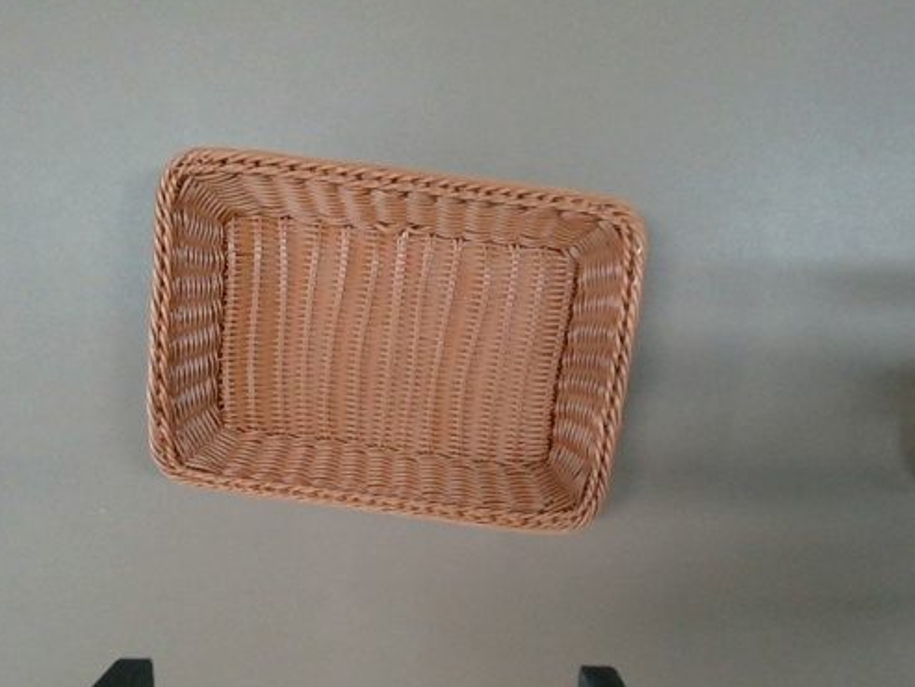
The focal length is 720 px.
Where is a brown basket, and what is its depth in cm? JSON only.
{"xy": [388, 340], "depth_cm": 57.4}
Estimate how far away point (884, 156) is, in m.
0.537
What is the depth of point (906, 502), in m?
0.591
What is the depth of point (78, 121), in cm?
55.1
